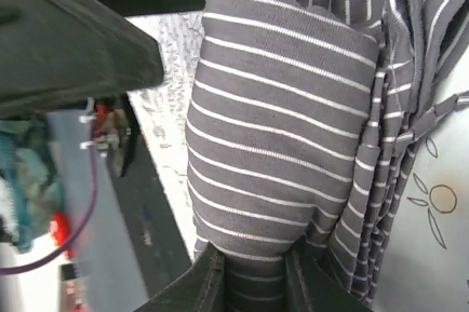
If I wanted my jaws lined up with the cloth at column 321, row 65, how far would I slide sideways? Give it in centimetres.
1.6cm to the right.
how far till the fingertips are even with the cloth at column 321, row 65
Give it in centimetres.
1.1cm.
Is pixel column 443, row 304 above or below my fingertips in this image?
Below.
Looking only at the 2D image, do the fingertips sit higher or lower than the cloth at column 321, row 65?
Lower.
